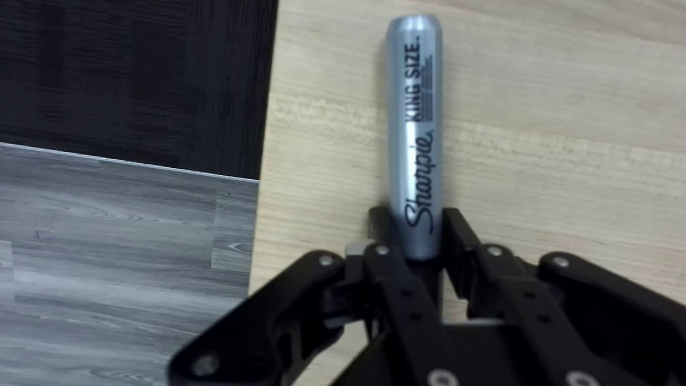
**Which is at less depth: the marker at (415, 123) or point (499, 205)? Reply in plain English.**
Of the marker at (415, 123) and point (499, 205), the one in front from the camera's view is the marker at (415, 123).

**I need to know: is point (373, 137) nearer the camera than point (218, 78) is? Write 1 for yes and 0 for no.**
1

**How far from the camera would you say point (572, 277) is? Reply in plain English.**
Point (572, 277) has a depth from the camera of 11.3 centimetres.

**If I drew a straight line from point (572, 277) to the marker at (415, 123), how long would it be? Reply in plain English.**
A straight line from point (572, 277) to the marker at (415, 123) would be 7.0 centimetres long.

**What's the depth of point (606, 24) in this frame? Reply in plain English.**
Looking through the camera, point (606, 24) is about 15.5 centimetres away.

**what depth is point (447, 179) at
Reply in plain English.**
In camera coordinates, point (447, 179) has a depth of 16.9 centimetres.

